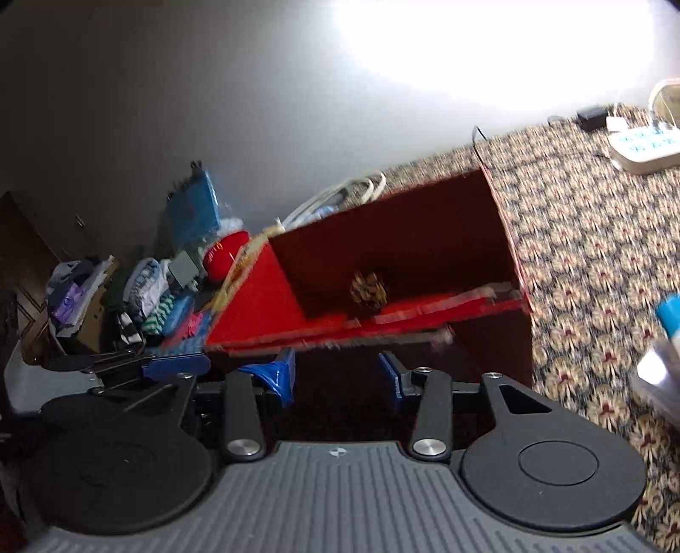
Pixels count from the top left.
Give me the range from the camera to point (555, 160). Close to 41.9 cm.
Please identify which of point (295, 118) and point (241, 283) is nearest the camera. Point (241, 283) is closer.
Let me know the depth of point (341, 362). Depth: 22.5 cm.
Less than 28 cm between the lens and point (337, 81)? no
Length of the straight line joining point (261, 201) and point (341, 362)? I get 74.1 cm.
